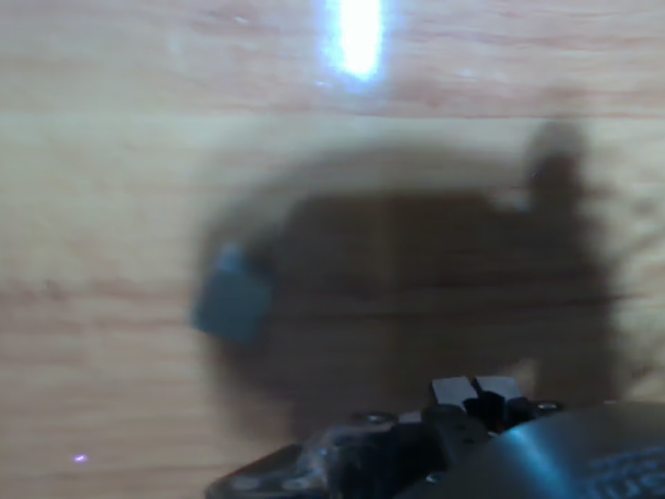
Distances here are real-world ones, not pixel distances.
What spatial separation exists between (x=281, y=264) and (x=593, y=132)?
0.17 m

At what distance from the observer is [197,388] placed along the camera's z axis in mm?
330

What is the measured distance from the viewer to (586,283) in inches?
12.48

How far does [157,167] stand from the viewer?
0.30 metres

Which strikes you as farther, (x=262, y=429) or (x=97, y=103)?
(x=262, y=429)

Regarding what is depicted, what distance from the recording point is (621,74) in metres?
0.29

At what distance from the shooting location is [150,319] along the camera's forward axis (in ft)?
1.05

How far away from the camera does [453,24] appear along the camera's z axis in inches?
11.32

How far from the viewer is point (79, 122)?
0.983ft

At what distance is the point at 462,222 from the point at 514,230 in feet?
0.09

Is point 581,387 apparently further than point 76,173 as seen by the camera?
Yes

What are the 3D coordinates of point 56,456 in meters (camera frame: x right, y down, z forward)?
(-0.145, 0.109, 0.339)

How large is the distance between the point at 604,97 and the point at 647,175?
45 millimetres

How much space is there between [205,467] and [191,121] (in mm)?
182

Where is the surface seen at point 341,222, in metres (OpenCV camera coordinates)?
(0.004, -0.013, 0.310)

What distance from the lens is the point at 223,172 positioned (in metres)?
0.30

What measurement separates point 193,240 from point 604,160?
0.20 metres

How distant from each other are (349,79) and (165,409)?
7.59 inches

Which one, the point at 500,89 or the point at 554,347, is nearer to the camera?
the point at 500,89

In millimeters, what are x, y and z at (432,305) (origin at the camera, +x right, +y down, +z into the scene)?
(52, 29, 320)

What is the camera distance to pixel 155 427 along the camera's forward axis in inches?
13.19
